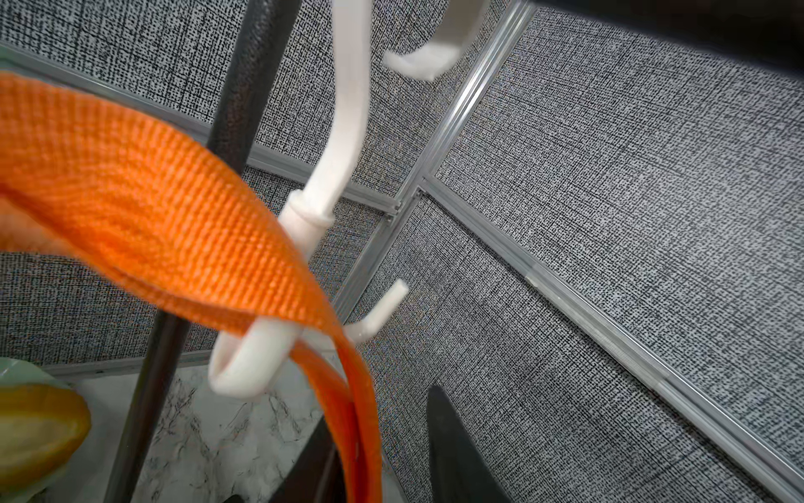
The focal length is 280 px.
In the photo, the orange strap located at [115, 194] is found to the left of the gripper.
